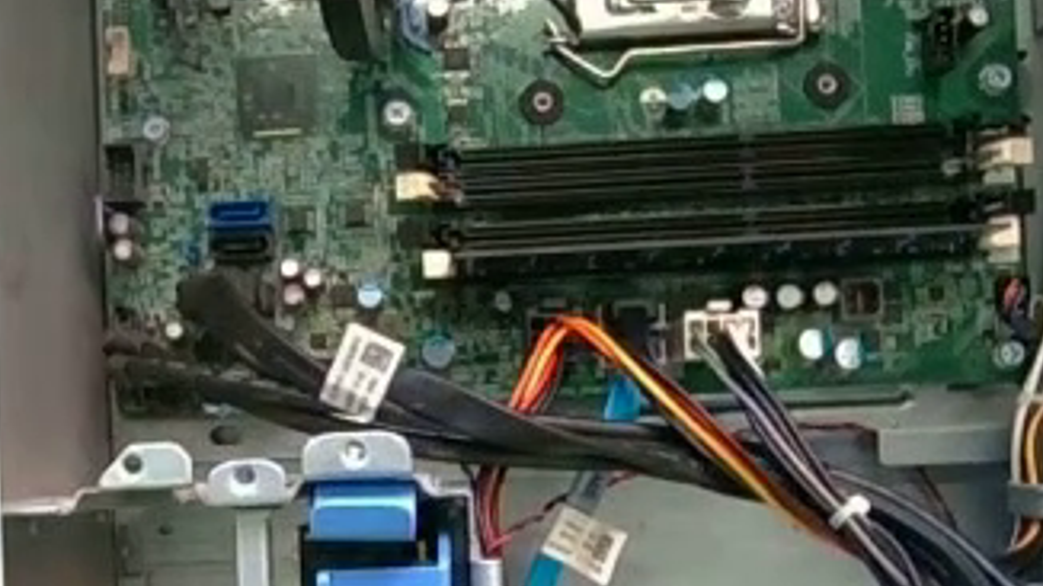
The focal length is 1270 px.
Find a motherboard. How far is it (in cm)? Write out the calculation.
Location: (526, 8)
Endpoints: (100, 43), (1019, 43)
Span in the image = 1019 - 100 = 919 px
True span ≈ 24.5 cm
Distance from the camera = focal length * true span / span in the image = 1270 * 24.5 / 919 = 33.9 cm
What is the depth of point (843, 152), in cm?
32.8
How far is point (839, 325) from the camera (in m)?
0.33
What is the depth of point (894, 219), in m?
0.33
